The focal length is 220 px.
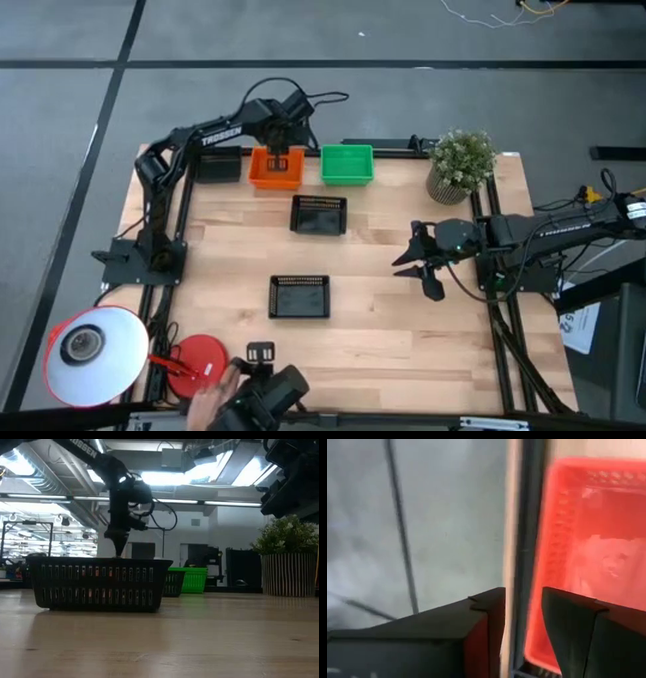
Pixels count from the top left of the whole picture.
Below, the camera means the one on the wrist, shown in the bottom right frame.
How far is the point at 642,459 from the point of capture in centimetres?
13.9

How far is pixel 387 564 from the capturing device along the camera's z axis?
166.4 cm

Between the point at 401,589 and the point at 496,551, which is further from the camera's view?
the point at 401,589

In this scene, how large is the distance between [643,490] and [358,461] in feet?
5.662

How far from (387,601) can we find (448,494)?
44.08 inches

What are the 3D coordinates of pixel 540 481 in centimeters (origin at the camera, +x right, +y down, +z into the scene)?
(4.4, -6.3, 17.3)

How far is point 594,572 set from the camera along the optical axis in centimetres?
17.6

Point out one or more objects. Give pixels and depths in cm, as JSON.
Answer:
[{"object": "dark frame rail", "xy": [528, 519], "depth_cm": 18.8}, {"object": "orange basket", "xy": [609, 553], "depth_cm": 16.6}]

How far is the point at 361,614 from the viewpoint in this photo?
2120 millimetres

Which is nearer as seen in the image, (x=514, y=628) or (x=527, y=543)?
(x=527, y=543)

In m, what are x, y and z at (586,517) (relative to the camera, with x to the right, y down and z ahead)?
(0.081, -0.033, 0.169)

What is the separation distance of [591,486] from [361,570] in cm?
205.3

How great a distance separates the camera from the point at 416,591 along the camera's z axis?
158.4 cm

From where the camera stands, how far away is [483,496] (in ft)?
3.483

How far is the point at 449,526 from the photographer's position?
4.038 feet

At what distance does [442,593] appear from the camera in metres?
1.438

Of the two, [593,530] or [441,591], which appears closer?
[593,530]

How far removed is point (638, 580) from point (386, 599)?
1.929 m
